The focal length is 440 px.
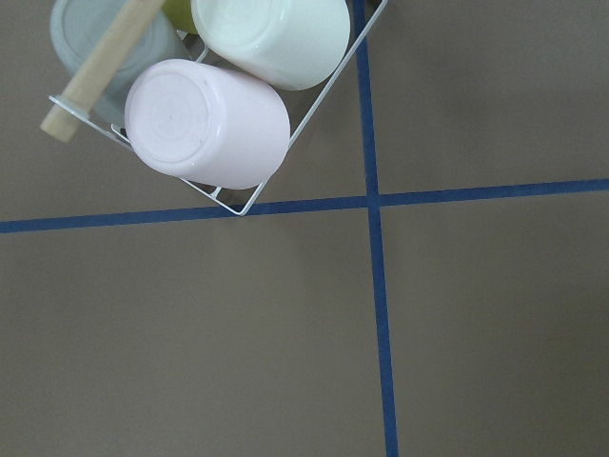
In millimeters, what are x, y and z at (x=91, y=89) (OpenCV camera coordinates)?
(-101, -67, 209)

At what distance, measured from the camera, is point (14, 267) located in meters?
0.383

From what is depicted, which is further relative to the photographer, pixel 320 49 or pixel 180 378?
pixel 180 378

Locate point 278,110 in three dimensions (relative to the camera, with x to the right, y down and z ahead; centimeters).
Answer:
(-1.6, -7.4, 27.1)

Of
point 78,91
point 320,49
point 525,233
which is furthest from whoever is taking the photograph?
point 525,233

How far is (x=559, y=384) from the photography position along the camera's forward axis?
361 millimetres

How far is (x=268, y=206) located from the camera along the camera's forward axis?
1.234ft

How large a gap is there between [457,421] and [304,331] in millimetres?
145

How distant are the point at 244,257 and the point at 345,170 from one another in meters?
0.113

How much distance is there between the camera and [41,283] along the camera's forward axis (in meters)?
0.382

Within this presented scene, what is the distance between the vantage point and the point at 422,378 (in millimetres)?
366

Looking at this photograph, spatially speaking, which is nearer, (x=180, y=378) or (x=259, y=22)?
(x=259, y=22)

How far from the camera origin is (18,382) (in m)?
0.379

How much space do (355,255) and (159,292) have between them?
0.169 meters

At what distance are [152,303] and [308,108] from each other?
0.698ft

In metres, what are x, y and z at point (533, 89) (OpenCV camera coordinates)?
(0.192, -0.119, 0.371)

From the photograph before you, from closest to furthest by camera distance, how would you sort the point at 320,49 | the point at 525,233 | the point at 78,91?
1. the point at 78,91
2. the point at 320,49
3. the point at 525,233

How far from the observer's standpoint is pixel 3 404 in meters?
0.379

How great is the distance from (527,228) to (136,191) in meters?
0.331

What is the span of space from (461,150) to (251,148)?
20.6cm

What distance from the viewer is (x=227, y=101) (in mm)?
220

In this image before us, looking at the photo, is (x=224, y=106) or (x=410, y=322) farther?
(x=410, y=322)

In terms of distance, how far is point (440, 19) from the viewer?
1.237 feet
